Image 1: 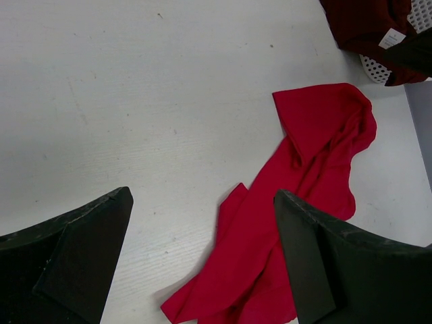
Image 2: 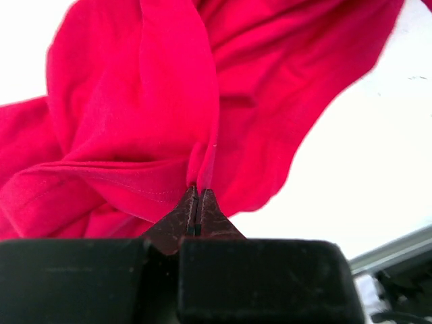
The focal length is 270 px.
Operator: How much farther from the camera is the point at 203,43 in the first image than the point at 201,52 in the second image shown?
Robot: 247 millimetres.
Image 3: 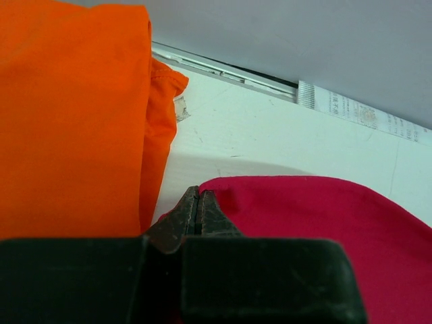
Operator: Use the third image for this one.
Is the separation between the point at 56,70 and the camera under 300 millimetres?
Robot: Yes.
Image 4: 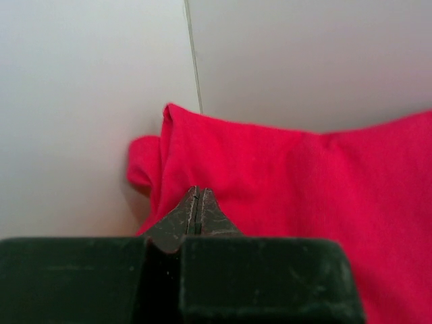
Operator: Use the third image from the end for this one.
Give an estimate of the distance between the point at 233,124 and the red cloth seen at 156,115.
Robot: 61 millimetres.
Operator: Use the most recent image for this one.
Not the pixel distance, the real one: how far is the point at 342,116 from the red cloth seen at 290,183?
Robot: 79 millimetres.
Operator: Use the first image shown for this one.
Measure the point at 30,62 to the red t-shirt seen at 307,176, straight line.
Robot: 436 millimetres.
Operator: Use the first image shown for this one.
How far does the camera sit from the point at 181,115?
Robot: 391 millimetres.
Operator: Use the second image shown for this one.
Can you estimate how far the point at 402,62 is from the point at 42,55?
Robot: 291 millimetres.
